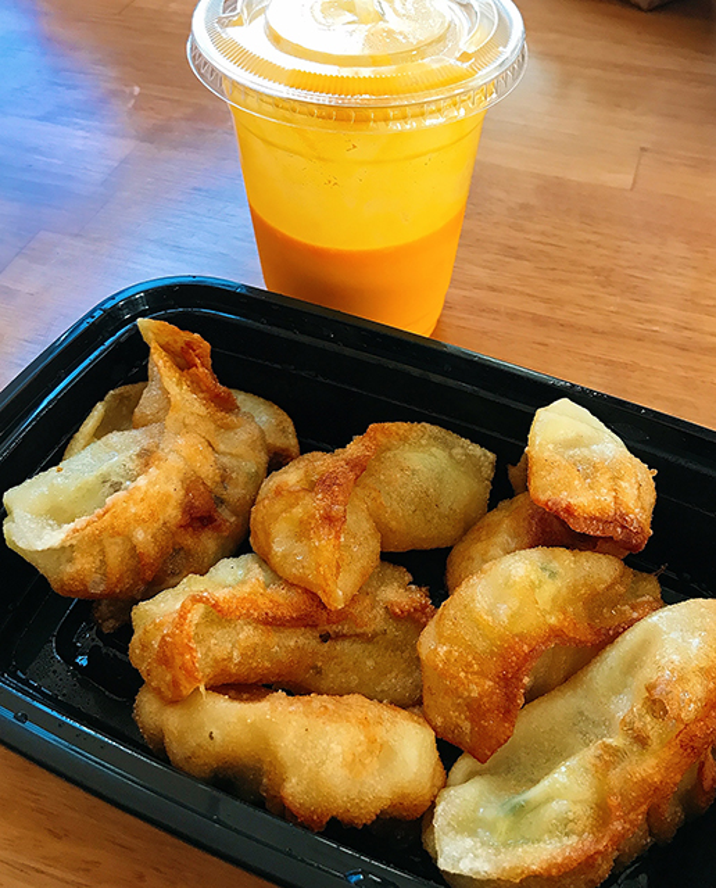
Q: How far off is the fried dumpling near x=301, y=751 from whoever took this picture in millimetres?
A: 296 millimetres
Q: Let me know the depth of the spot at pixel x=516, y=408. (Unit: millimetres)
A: 365 millimetres
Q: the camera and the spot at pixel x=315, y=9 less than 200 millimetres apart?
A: Nope
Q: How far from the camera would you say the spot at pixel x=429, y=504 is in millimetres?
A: 358 millimetres
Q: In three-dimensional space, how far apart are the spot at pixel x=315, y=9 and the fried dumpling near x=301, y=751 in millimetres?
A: 208 millimetres
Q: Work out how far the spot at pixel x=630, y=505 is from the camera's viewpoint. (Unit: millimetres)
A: 323 millimetres
